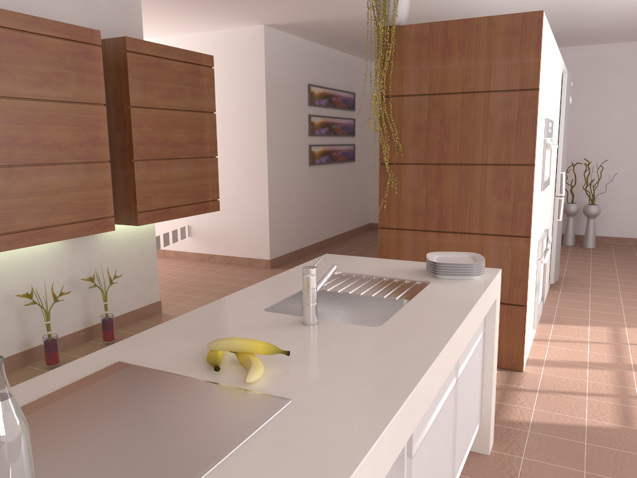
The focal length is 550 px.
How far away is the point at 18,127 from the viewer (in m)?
2.84

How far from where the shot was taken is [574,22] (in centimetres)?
556

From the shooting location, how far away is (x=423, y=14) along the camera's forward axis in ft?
16.9

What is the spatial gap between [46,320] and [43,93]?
1.32 metres

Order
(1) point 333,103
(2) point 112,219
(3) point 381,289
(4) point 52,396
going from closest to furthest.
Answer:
(4) point 52,396, (3) point 381,289, (2) point 112,219, (1) point 333,103

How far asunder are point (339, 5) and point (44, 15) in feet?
7.98

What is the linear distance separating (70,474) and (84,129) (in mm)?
2707

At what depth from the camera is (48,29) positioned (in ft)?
9.73

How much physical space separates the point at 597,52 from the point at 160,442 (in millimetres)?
7466

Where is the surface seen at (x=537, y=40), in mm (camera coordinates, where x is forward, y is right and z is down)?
(2908, 1156, -1044)

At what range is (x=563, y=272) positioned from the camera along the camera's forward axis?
221 inches

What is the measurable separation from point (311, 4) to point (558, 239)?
118 inches

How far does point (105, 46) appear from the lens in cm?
353

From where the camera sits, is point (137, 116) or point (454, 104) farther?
point (137, 116)

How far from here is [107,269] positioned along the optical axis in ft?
12.2

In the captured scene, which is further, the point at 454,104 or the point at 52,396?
the point at 454,104

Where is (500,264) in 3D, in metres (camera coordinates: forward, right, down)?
(3.18, 1.05, 0.15)

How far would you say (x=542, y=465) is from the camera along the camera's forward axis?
7.53 ft

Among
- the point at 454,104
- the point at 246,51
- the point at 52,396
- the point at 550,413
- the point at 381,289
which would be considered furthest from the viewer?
the point at 246,51

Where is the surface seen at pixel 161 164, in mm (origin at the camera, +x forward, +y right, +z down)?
(3808, -1084, -513)

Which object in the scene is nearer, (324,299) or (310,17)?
(324,299)

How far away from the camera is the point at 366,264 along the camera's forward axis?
2447 millimetres

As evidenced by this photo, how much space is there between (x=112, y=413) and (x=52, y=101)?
8.09 feet
